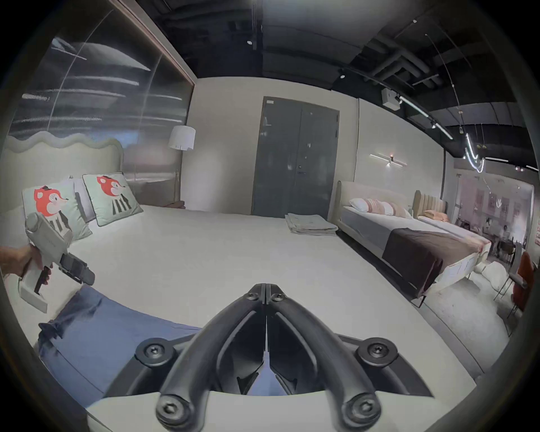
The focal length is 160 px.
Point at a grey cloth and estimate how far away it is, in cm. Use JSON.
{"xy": [301, 224], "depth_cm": 99.0}
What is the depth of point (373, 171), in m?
2.728
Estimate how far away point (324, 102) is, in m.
2.403
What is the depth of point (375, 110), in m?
2.417
